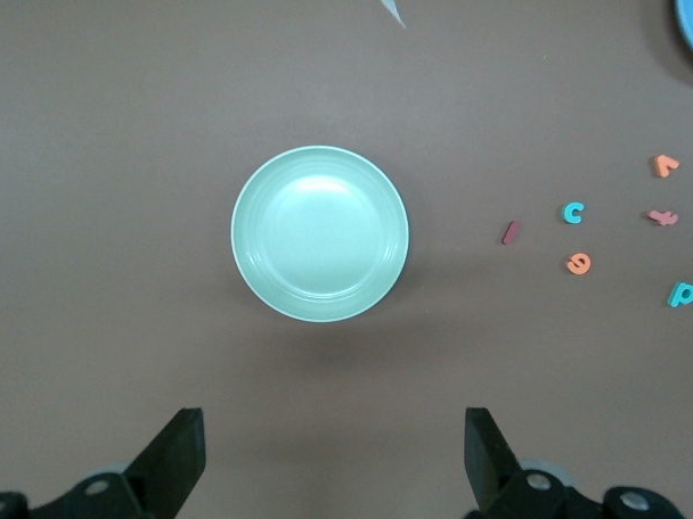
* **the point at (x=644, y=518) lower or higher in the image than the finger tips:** lower
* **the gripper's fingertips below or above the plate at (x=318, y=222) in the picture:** below
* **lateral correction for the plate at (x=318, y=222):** left
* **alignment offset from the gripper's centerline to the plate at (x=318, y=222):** left by 4.2 cm; up by 6.4 cm
